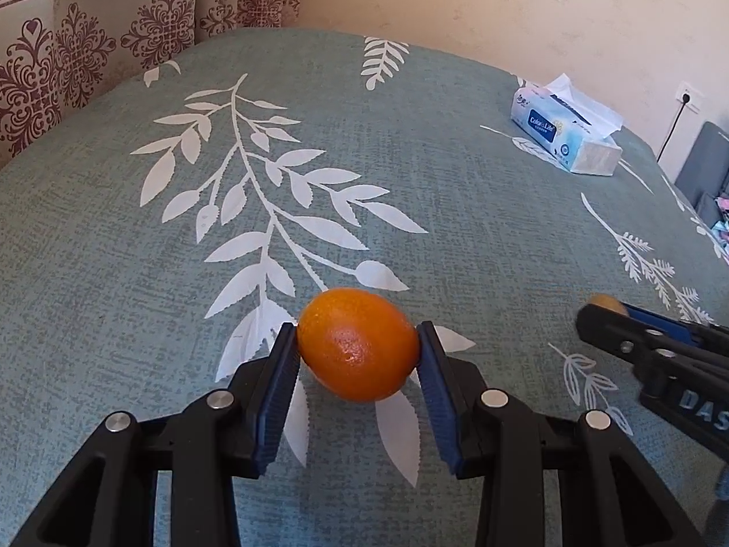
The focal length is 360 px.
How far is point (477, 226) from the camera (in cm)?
23.2
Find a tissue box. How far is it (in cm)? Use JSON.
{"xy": [554, 124], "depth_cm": 33.1}
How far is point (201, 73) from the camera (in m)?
0.34
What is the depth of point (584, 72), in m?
0.94
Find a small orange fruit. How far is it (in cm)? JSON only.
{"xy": [355, 340], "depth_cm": 10.4}
